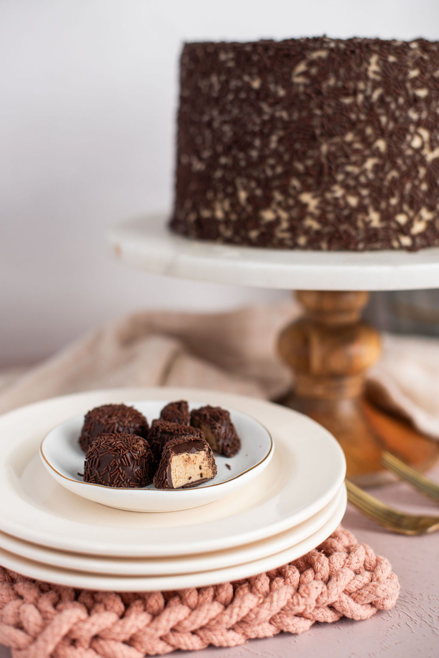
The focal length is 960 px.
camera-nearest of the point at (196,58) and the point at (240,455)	The point at (240,455)
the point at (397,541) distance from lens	554mm
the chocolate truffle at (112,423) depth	503mm
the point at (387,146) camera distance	575mm
